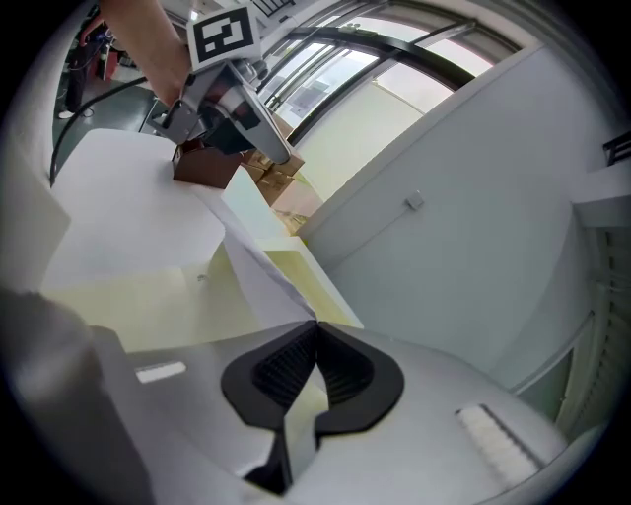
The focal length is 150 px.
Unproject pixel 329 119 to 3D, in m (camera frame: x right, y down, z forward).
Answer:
(0.136, -1.332, 1.241)

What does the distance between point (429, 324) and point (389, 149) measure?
1.12m

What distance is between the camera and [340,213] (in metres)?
0.96

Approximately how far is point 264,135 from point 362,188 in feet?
2.79

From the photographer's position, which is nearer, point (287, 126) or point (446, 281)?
point (446, 281)

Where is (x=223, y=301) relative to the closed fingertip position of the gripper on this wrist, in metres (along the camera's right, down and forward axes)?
(-0.142, 0.030, 0.102)

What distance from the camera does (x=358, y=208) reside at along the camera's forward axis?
90.4cm

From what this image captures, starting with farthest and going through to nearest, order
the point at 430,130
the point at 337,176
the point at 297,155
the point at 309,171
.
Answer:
the point at 309,171 → the point at 337,176 → the point at 297,155 → the point at 430,130

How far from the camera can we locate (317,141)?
1327 millimetres

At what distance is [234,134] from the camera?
0.479 feet

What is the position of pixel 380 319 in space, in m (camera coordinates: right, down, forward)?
(0.424, 0.467, 0.896)

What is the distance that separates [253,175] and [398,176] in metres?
0.95

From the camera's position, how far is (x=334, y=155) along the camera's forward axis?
4.140 feet

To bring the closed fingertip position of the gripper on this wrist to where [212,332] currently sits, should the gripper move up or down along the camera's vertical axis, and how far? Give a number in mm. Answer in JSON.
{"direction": "down", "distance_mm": 66}

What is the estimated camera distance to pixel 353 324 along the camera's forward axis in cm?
34.7

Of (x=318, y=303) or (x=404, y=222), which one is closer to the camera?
(x=318, y=303)

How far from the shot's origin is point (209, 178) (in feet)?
1.07

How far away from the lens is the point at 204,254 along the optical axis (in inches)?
9.36

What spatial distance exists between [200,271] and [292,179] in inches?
47.98

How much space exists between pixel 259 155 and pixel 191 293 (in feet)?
3.06

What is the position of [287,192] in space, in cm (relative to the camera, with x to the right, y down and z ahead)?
(-32.4, -62.8, 157.5)

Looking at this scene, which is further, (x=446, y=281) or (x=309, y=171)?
(x=309, y=171)

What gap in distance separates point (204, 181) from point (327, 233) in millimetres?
790

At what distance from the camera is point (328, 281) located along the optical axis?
0.40 meters

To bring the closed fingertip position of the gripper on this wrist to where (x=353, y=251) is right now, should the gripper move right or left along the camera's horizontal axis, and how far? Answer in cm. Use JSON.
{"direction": "right", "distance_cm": 24.5}

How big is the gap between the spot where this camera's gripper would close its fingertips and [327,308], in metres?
0.27

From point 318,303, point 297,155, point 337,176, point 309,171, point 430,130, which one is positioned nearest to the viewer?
point 318,303
